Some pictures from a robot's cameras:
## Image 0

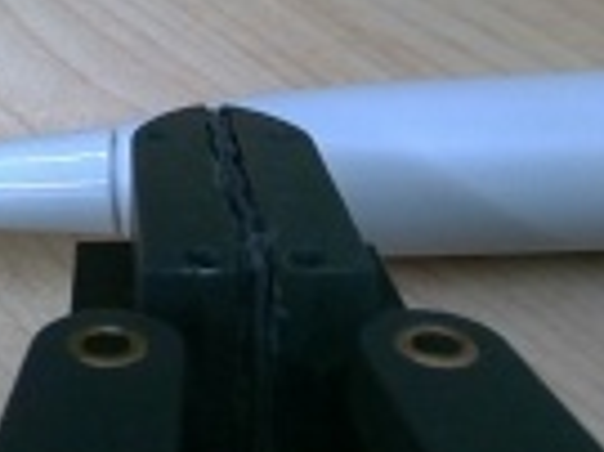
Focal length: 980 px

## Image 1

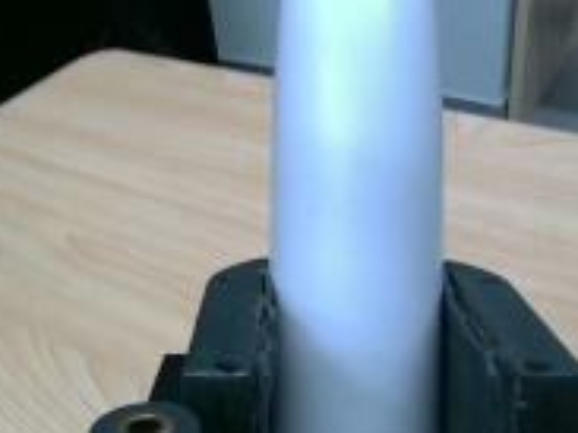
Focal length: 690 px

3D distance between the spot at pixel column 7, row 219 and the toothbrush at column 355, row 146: 31.6 cm
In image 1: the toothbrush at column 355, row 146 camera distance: 9.0 cm
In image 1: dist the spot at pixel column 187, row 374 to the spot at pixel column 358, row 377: 2.5 cm
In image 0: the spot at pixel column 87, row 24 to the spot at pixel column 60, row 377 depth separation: 9.3 cm
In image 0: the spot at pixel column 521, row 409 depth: 6.8 cm
